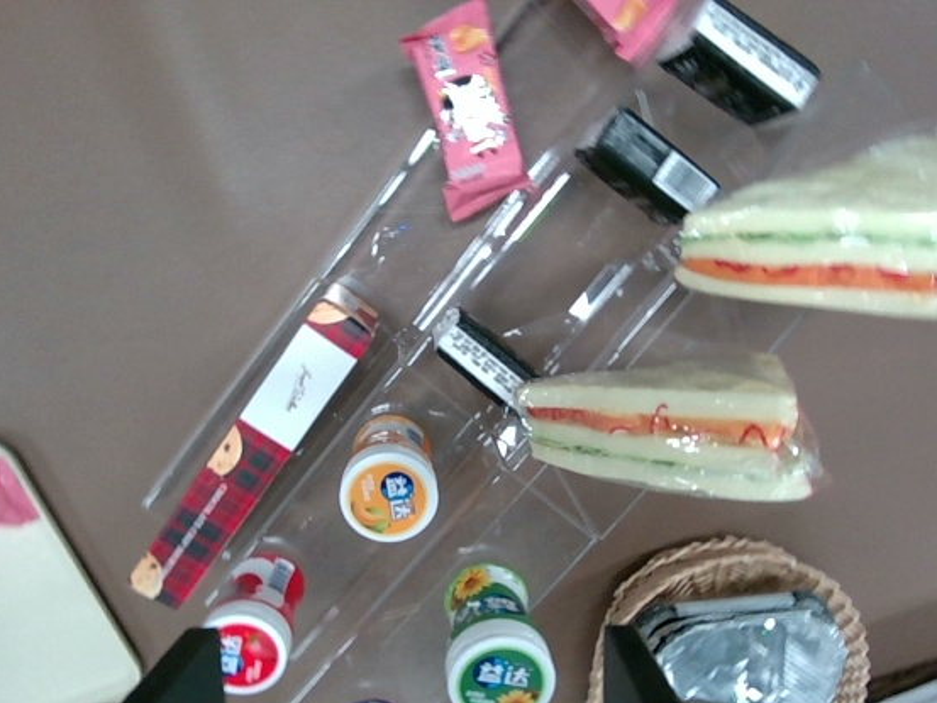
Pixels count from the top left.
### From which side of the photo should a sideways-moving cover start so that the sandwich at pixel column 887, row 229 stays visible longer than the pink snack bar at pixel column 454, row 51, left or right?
left

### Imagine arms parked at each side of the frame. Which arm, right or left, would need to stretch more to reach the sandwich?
left

